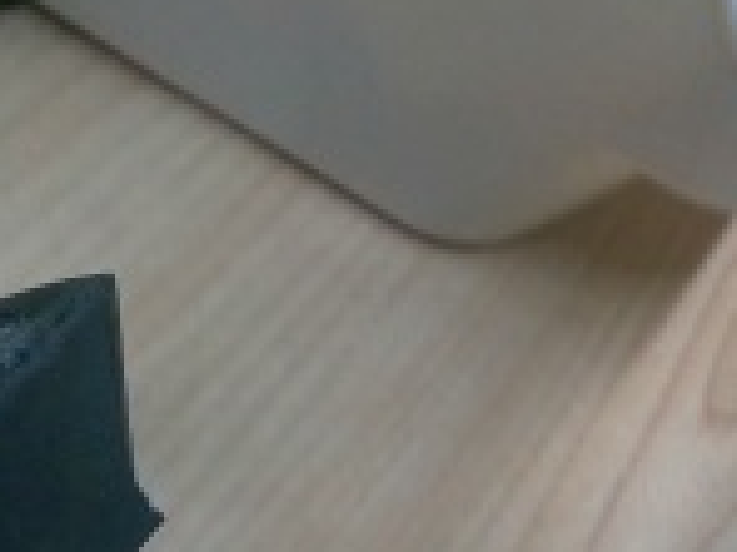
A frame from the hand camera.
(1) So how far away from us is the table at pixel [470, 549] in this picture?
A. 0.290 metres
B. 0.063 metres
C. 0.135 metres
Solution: C. 0.135 metres
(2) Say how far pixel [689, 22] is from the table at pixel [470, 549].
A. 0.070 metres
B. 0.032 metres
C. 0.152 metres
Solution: A. 0.070 metres
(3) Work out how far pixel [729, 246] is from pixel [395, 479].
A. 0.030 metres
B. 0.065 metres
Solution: B. 0.065 metres
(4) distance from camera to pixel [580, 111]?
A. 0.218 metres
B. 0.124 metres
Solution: B. 0.124 metres
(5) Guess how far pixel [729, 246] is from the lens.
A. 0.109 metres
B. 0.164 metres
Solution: B. 0.164 metres
